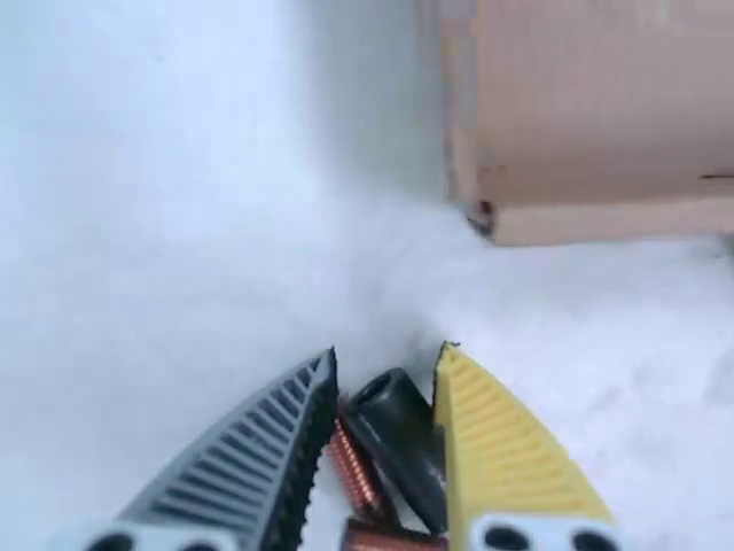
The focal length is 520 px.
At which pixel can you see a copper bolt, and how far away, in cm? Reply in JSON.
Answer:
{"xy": [352, 476], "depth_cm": 15.2}

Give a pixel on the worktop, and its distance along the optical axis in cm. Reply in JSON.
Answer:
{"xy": [148, 207], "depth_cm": 13.9}

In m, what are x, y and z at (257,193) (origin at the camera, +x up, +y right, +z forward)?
(0.022, -0.029, 0.136)

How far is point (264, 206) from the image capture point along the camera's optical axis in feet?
0.450

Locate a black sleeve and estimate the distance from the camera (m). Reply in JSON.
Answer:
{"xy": [395, 436], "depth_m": 0.137}

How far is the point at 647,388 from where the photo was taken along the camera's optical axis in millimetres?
146

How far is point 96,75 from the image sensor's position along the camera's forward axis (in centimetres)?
13.1

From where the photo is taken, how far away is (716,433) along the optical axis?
148mm

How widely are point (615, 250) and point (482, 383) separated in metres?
0.054

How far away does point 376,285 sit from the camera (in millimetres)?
142

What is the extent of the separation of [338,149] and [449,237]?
37mm

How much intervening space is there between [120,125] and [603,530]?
0.137 metres

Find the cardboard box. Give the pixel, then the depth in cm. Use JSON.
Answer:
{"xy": [572, 116], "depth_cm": 13.0}

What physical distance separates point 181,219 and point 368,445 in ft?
0.262

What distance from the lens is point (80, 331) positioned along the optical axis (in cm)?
14.9

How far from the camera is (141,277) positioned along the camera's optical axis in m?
0.144

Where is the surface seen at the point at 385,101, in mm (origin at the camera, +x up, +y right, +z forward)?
(43, 5, 129)

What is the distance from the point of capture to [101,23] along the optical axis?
12.7cm
